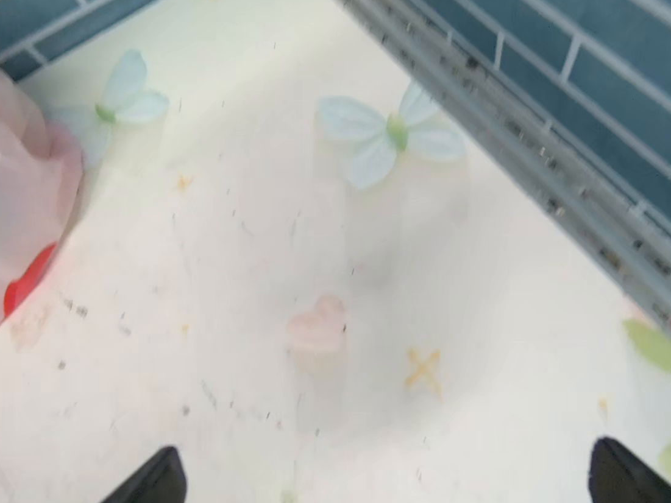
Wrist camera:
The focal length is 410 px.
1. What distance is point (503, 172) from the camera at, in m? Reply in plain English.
In camera coordinates, point (503, 172) has a depth of 0.268 m.
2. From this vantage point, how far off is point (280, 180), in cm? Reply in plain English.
In camera coordinates, point (280, 180) has a depth of 30.3 cm.
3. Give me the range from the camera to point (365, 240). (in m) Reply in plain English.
The distance from the camera to point (365, 240) is 0.273 m.
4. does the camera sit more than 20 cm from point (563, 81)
yes
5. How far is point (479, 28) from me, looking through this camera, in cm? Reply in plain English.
The range from the camera to point (479, 28) is 32.6 cm.
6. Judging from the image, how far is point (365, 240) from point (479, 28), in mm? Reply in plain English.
In the real scene, point (365, 240) and point (479, 28) are separated by 203 mm, point to point.
